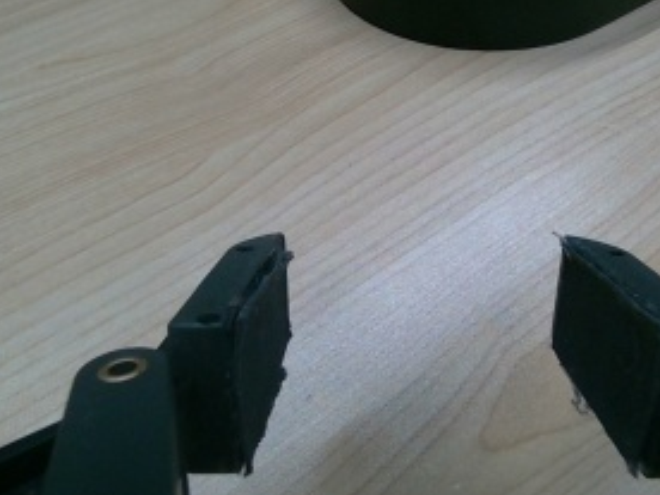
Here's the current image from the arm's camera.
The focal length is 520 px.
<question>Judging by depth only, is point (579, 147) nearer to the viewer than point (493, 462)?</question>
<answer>No</answer>
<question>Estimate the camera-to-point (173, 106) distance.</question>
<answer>20.7 cm</answer>
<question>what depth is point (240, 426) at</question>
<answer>7.5 cm</answer>
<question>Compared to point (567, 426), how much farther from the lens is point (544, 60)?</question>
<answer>7.7 cm</answer>
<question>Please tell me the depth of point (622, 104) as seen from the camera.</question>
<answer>18.1 cm</answer>
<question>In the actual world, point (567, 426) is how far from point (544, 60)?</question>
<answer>14.4 cm</answer>
